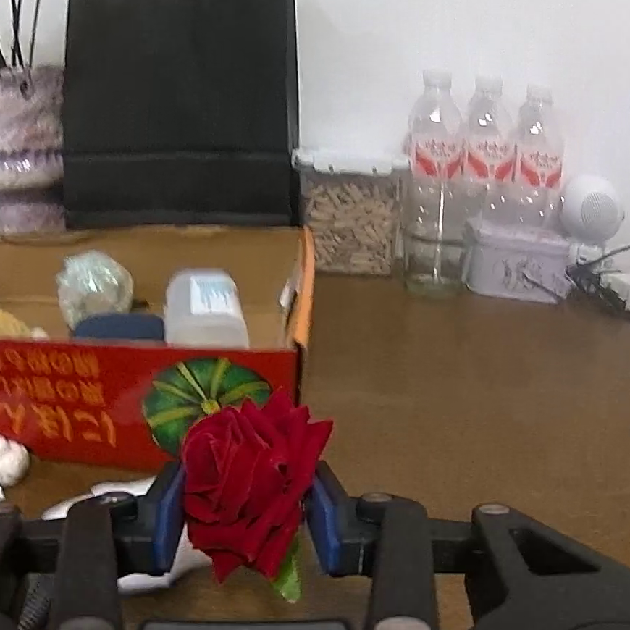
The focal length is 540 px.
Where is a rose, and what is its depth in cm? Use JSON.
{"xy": [247, 458], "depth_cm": 12.6}
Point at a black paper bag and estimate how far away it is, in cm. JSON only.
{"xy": [179, 69], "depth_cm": 50.4}
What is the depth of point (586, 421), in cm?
29.0
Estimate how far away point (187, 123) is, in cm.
52.5
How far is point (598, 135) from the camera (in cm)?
53.1
